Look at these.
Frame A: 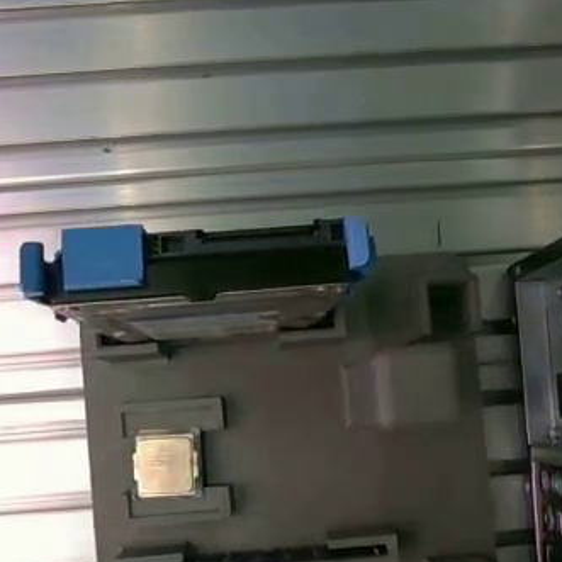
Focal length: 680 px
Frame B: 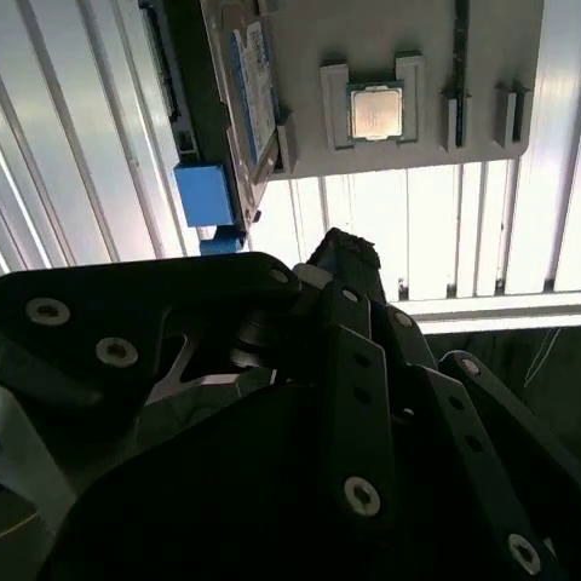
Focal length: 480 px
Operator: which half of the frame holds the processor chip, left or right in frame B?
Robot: right
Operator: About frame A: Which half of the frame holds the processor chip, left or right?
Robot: left
